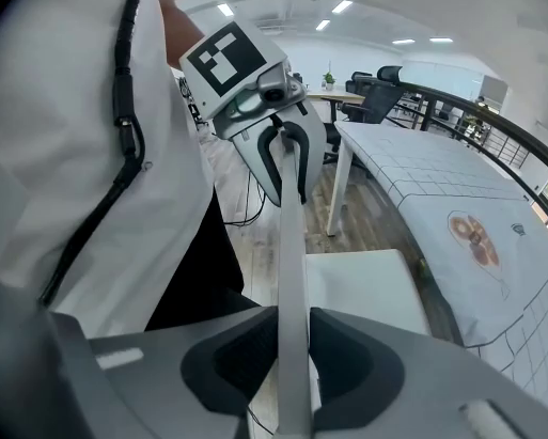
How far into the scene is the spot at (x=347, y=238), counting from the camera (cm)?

108.9 centimetres from the camera.

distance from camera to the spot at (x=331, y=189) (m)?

I'd estimate 1.507 metres.

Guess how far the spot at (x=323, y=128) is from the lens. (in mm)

The depth is 162 millimetres.

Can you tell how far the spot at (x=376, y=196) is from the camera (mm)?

Roughly 1362 millimetres from the viewpoint.

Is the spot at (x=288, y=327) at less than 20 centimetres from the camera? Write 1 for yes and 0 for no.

1

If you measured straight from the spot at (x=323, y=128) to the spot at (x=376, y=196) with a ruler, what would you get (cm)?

About 152.2 centimetres, straight-line.

